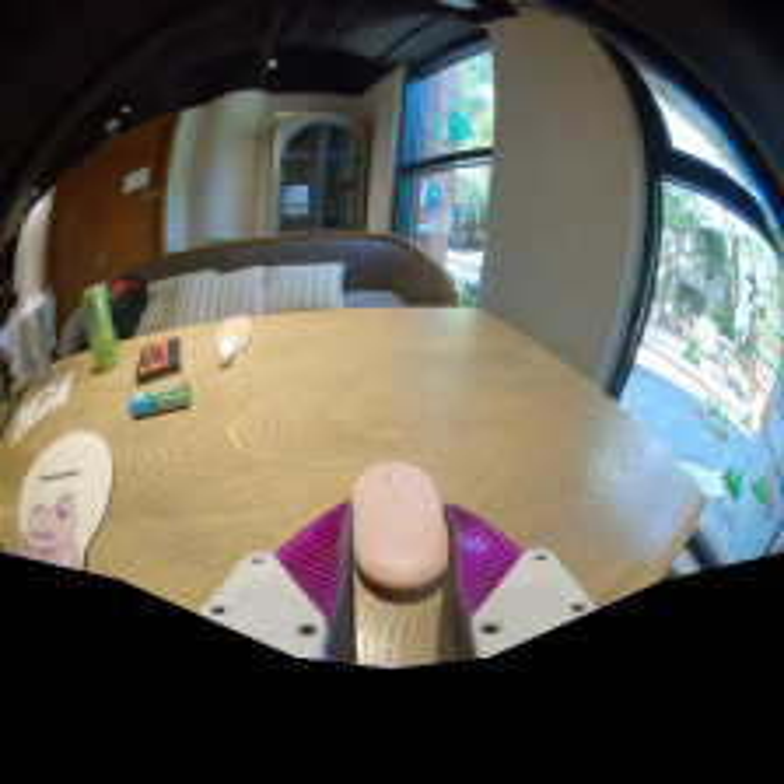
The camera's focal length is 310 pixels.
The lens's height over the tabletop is 18.3 cm.
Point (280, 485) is 0.0 cm above the tabletop.
